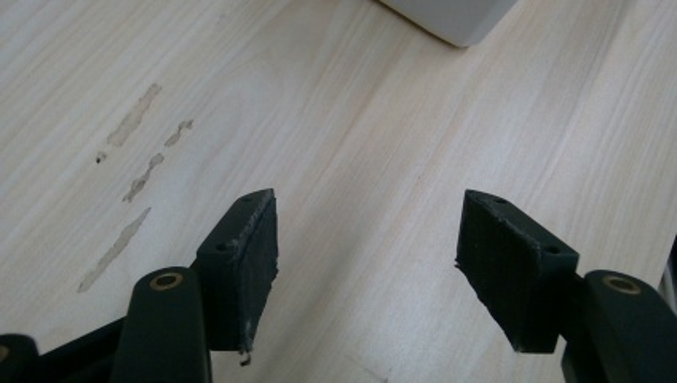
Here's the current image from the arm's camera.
### What's the as-the-crow-flies distance from the box at (452, 18) to point (455, 323)?
A: 54 cm
B: 9 cm
C: 29 cm
D: 16 cm
D

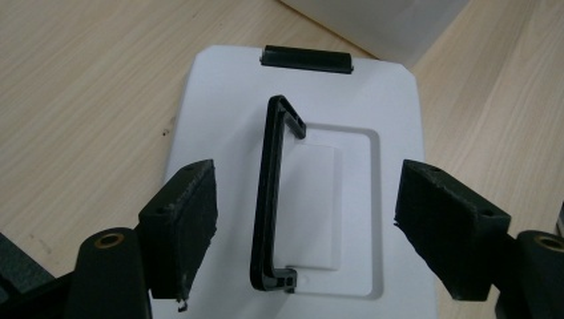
### What's the as-the-crow-flies distance from the black latch at (306, 59) to the black handle at (269, 200)?
A: 12 cm
B: 94 cm
C: 48 cm
D: 24 cm
A

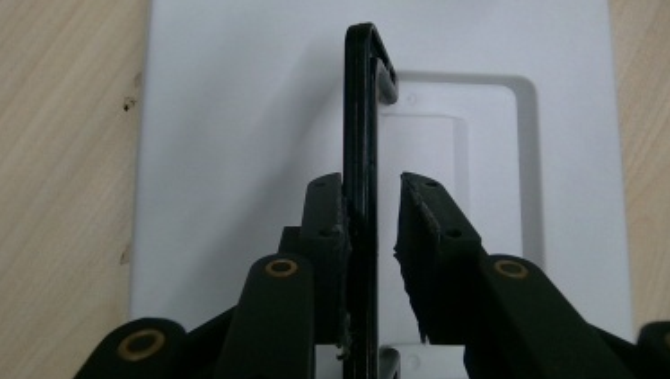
### What's the as-the-crow-flies distance from point (128, 56) to the black bar handle at (361, 144)?
A: 61 cm
B: 28 cm
C: 6 cm
D: 13 cm
D

